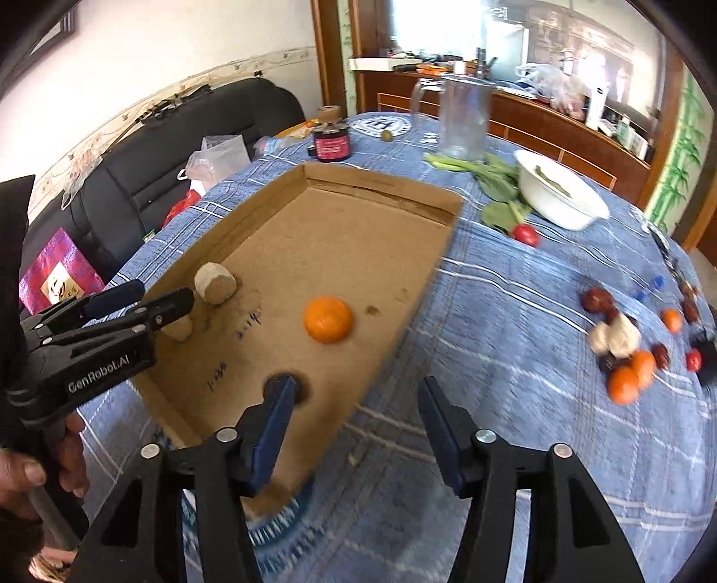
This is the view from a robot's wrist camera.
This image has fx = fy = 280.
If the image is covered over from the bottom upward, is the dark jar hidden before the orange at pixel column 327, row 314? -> no
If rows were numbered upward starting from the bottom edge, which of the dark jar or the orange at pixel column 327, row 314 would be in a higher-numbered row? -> the dark jar
